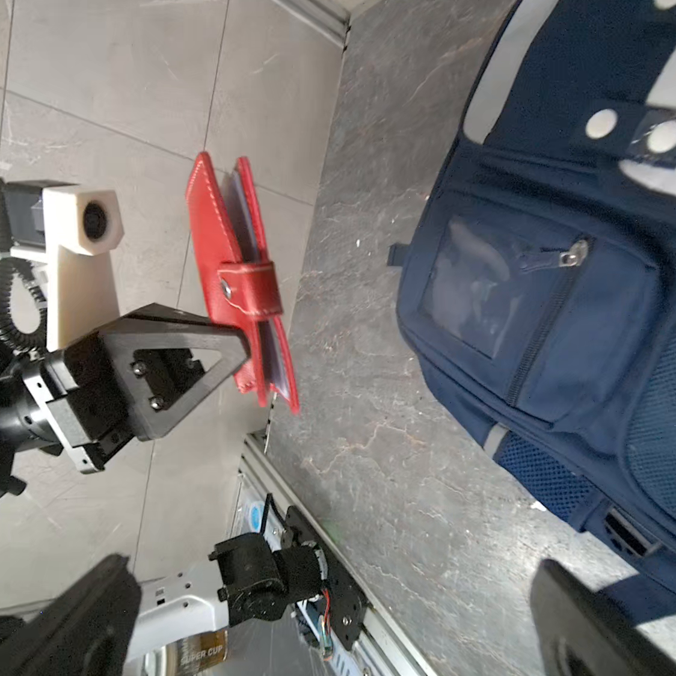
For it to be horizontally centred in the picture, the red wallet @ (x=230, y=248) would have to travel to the right.
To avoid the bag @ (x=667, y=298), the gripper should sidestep left.
